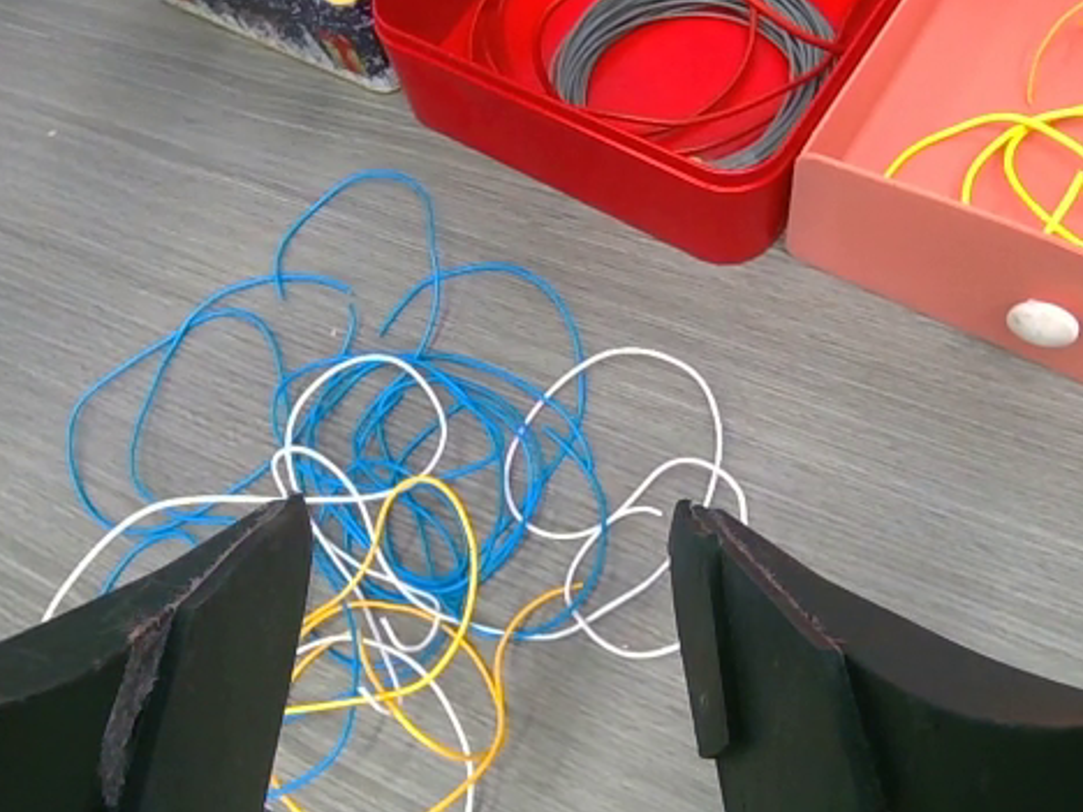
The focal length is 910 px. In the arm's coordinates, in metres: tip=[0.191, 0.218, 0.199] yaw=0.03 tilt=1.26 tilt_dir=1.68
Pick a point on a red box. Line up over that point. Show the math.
Red box: pixel (723, 216)
Spot straight below the gripper: (617, 666)
Offset right in the picture ≈ 0.049 m
Offset up in the picture ≈ 0.154 m
Picture right, in the arm's axes = (cos(yaw), sin(yaw)) = (cos(0.03), sin(0.03)) = (1.000, 0.030)
Picture up, in the arm's axes = (-sin(yaw), cos(yaw)) = (-0.030, 1.000)
Move = offset right * picture right + offset up * picture up = 0.049 * (1.000, 0.030) + 0.154 * (-0.030, 1.000) = (0.044, 0.155) m
New position = tip + move = (0.191, 0.218) + (0.044, 0.155) = (0.235, 0.373) m
Length of the move = sqrt(0.044^2 + 0.155^2) = 0.161 m
Lined up already (within 0.02 m)? 0.161 >= 0.02, so no
